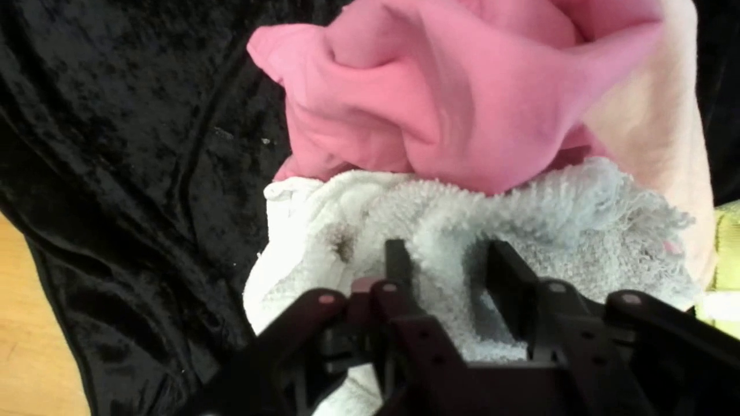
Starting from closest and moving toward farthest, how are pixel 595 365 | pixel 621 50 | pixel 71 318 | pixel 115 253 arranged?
1. pixel 595 365
2. pixel 621 50
3. pixel 115 253
4. pixel 71 318

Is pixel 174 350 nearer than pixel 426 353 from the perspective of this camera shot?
No

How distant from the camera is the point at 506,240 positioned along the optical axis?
0.531 feet

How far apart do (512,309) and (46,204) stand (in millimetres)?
295

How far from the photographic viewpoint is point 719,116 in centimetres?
25.5

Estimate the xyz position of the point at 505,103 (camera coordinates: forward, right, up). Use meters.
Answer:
(0.118, 0.037, 0.030)

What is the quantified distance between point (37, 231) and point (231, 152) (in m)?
0.135

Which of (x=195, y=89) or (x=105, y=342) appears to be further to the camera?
(x=105, y=342)

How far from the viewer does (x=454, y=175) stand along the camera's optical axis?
0.154m

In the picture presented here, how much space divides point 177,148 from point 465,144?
0.222 metres

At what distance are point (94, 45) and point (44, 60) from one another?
0.122ft

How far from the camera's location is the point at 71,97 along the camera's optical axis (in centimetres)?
28.6

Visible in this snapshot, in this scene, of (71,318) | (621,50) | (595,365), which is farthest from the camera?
(71,318)

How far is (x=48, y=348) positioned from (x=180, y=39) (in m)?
0.250

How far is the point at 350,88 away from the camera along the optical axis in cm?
16.7

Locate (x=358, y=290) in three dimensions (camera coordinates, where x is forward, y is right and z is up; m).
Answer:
(0.134, -0.004, -0.026)

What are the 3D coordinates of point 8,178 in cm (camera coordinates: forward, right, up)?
(27.5, -23.6, 2.1)

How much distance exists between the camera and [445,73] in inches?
5.08

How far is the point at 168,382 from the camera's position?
0.307m

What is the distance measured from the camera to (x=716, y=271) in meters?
0.265

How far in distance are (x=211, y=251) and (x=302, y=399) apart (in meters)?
0.214

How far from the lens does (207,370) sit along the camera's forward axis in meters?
0.284

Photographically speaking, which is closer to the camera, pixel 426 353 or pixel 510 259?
pixel 426 353
